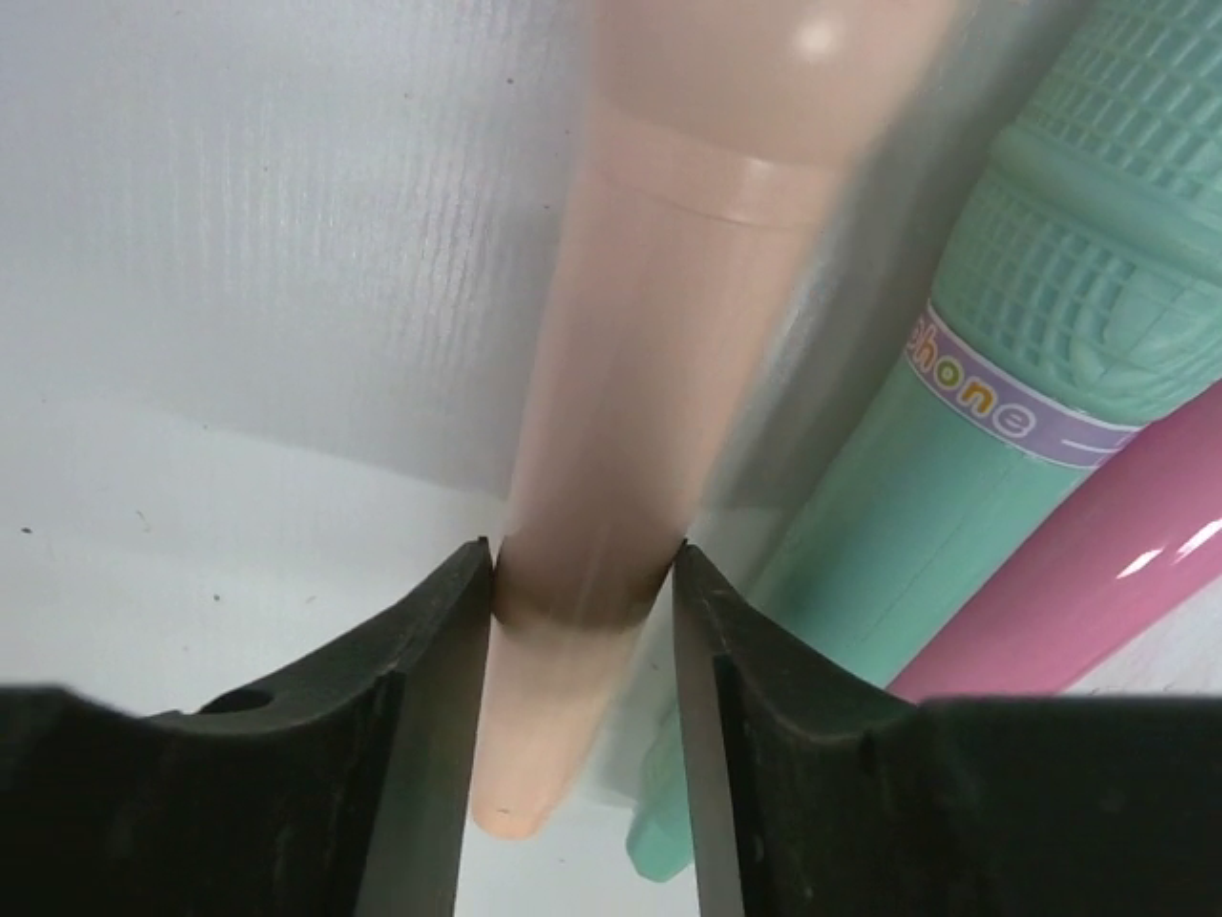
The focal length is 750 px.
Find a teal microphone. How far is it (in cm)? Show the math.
Position in the image: (1066, 329)
Endpoints: (934, 283), (1169, 410)
Apparent span = sqrt((1169 - 934)^2 + (410 - 283)^2) = 267 px
Physical span: about 3.6 cm
Distance = focal length * physical span / apparent span = 750 * 3.6 / 267 = 10.1 cm
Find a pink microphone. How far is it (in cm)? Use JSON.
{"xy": [1127, 549], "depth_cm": 12.2}
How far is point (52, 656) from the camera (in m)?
0.202
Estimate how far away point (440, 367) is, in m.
0.148
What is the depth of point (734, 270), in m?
0.092
